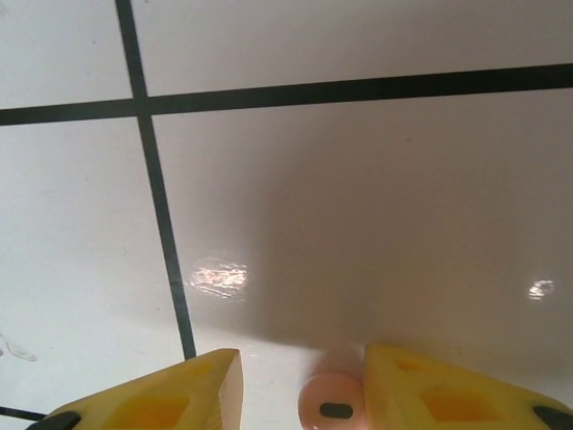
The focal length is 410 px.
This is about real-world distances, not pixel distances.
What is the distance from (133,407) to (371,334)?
0.052 metres

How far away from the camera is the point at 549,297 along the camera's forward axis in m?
0.080

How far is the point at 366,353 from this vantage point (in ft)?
0.284

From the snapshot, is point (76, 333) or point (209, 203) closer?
point (209, 203)

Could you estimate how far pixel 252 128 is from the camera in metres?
0.086

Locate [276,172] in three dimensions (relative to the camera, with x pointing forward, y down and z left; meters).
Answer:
(0.087, -0.009, 0.002)

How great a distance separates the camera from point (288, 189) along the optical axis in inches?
3.46

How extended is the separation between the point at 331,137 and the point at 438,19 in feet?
0.091

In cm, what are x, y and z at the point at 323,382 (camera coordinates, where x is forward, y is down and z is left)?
(10.1, 4.1, -0.9)

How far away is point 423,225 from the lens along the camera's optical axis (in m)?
0.082

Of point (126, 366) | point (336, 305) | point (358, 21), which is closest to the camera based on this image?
point (358, 21)

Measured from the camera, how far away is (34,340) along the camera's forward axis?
12.8 cm

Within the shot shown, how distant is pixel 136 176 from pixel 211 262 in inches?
1.06

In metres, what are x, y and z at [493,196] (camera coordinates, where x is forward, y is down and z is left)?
(0.077, -0.003, -0.039)

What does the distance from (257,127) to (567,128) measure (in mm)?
57

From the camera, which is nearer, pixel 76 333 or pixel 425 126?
pixel 425 126

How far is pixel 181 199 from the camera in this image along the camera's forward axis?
0.096 metres

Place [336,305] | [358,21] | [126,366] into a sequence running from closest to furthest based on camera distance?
[358,21] → [336,305] → [126,366]

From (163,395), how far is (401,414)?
0.040 metres

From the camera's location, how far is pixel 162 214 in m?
0.099

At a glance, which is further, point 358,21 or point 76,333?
point 76,333

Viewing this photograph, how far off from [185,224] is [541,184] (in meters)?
0.075

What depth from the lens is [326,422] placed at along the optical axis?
3.86 inches
